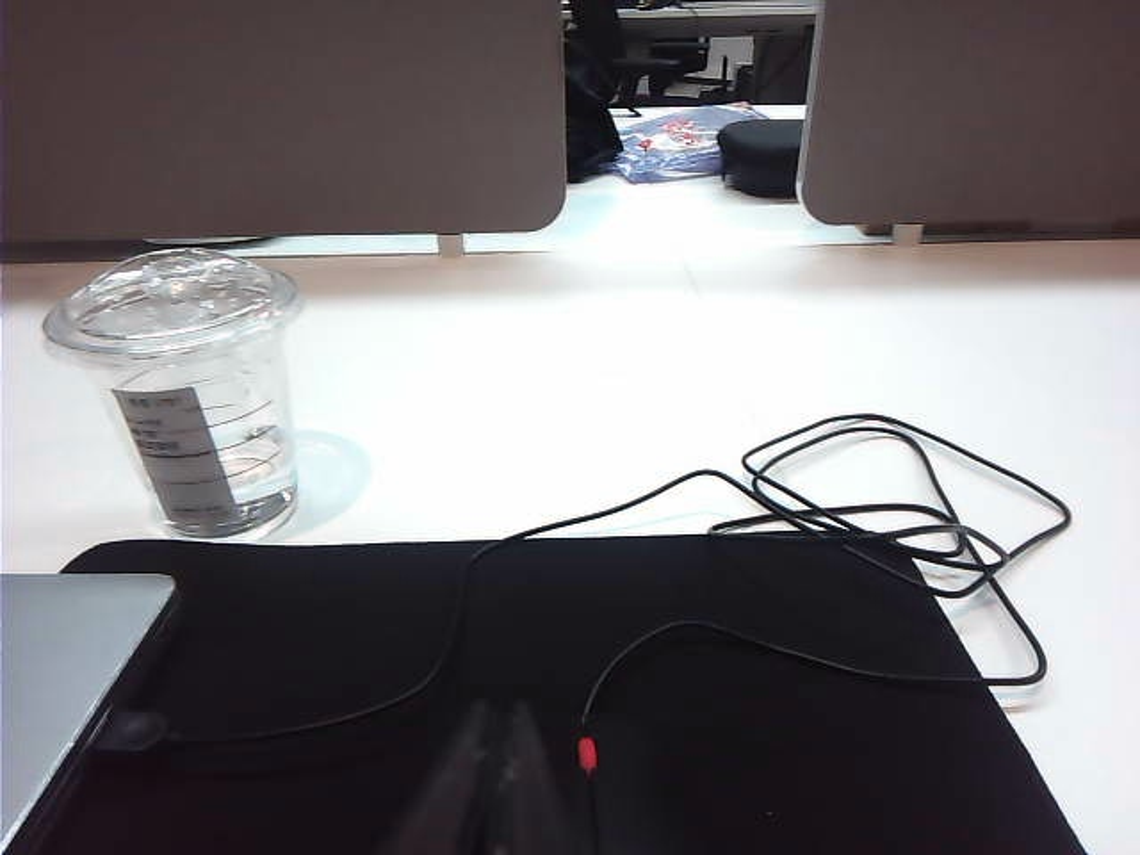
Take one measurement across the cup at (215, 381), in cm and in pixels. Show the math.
Physical size ~ 12.6 cm
Edge pixels: (136, 258), (295, 505)
Apparent size = sqrt((295 - 136)**2 + (505 - 258)**2) = 294 px
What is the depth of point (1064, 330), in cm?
54.8
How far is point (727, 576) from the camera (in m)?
0.331
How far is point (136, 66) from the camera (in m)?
0.601
